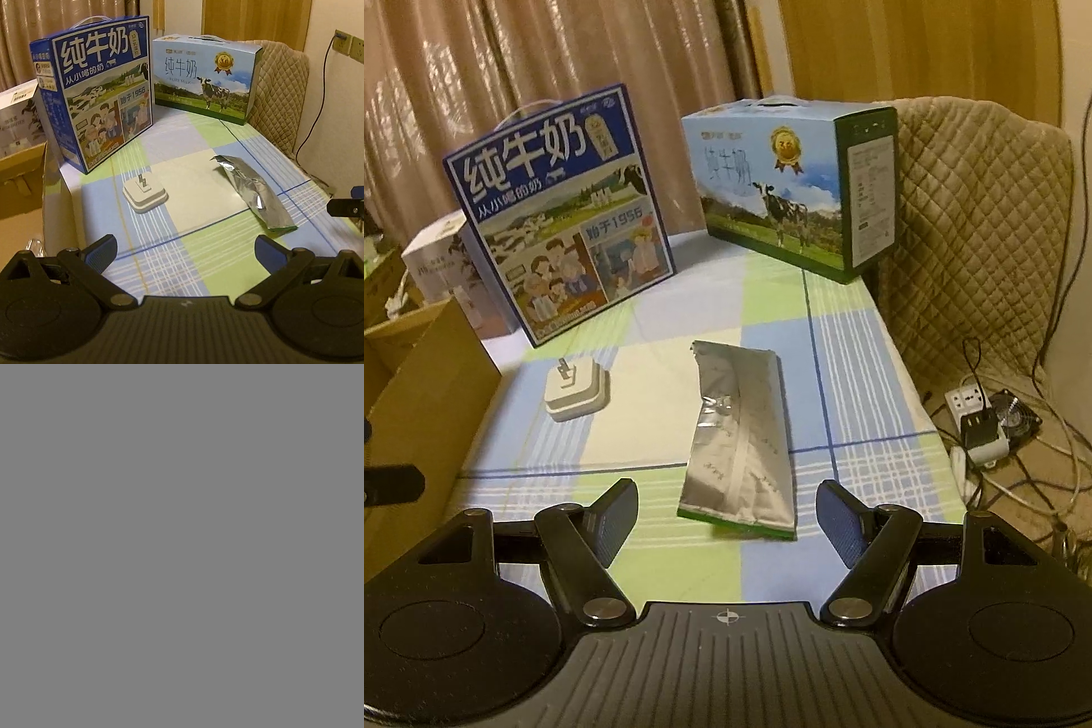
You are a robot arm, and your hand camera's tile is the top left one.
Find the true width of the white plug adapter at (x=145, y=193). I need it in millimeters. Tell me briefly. Looks like 65 mm.
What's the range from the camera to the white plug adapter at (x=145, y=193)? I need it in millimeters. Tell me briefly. 357 mm.
